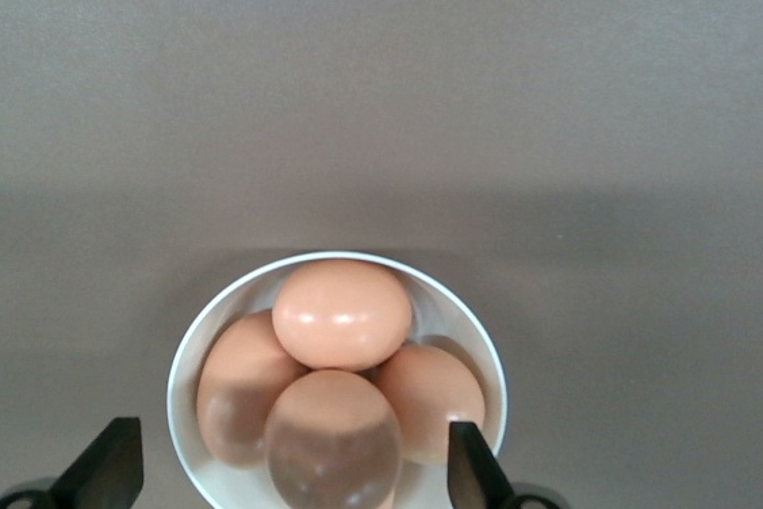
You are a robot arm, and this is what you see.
Horizontal move in the image needed to bring the white bowl at (190, 368) to the egg at (333, 446): right.
Vertical direction in the photo, the egg at (333, 446) to the white bowl at (190, 368): up.
